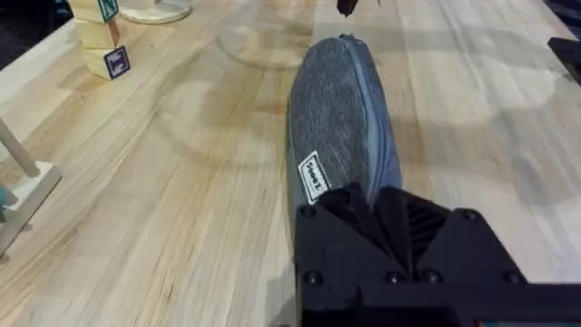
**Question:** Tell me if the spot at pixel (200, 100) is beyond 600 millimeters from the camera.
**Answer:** No.

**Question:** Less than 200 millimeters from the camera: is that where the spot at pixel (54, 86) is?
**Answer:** No.

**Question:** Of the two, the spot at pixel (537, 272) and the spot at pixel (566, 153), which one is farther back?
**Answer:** spot at pixel (566, 153)

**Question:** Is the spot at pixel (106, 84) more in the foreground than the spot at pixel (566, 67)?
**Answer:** Yes.

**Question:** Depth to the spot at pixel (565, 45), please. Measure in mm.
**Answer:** 523

